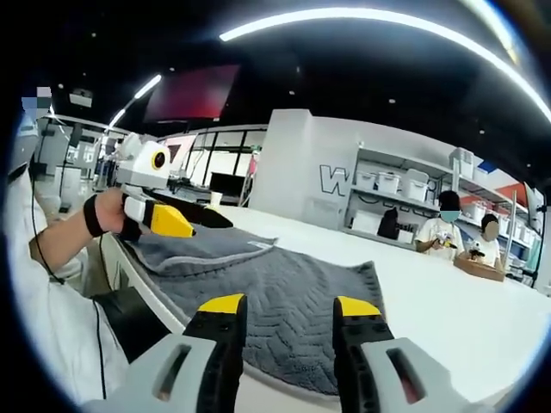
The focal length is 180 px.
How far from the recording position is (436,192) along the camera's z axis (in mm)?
2186

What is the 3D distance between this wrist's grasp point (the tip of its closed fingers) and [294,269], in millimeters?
193

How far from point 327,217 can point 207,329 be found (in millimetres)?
2874

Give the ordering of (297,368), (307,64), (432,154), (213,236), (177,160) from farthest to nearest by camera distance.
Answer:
(432,154)
(307,64)
(177,160)
(213,236)
(297,368)

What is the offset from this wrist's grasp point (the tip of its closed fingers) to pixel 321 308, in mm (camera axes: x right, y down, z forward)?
(33, 59, 71)

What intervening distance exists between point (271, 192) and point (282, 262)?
2.78 m

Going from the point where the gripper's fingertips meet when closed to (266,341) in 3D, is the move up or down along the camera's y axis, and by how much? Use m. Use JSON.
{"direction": "down", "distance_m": 0.051}

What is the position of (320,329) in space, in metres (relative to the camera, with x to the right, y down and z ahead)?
(0.035, 0.115, 0.154)

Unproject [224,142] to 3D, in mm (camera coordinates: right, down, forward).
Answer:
(-1626, -1939, 4347)

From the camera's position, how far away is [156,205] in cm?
13.8

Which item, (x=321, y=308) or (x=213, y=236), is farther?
(x=213, y=236)

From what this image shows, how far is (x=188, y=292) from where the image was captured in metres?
0.16

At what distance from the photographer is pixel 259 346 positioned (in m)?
0.12

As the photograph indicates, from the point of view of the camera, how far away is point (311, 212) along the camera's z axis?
9.687ft

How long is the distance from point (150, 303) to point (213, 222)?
13.6 cm

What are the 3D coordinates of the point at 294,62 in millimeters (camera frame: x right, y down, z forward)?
(129, -2162, 1881)

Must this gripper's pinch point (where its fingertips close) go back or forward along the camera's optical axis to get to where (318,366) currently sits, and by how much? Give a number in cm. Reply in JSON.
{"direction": "back", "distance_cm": 2.6}

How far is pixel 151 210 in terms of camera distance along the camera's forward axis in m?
0.14

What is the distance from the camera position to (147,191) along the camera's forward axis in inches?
7.65

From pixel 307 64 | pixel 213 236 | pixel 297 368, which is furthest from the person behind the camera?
pixel 307 64

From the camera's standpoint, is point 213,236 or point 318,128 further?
point 318,128

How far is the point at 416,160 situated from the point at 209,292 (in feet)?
8.42

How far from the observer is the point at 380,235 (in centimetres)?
228.7

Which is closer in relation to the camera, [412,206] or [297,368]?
[297,368]

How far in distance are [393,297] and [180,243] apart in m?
0.40

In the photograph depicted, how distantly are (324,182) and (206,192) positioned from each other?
1.89 meters

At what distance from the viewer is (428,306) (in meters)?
0.22
